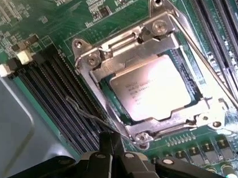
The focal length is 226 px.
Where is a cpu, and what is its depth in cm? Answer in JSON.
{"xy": [153, 88], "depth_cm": 14.6}
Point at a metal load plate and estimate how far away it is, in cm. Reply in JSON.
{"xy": [139, 39], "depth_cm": 13.8}
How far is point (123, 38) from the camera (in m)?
0.138
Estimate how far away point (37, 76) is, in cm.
16.4
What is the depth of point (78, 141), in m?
0.188
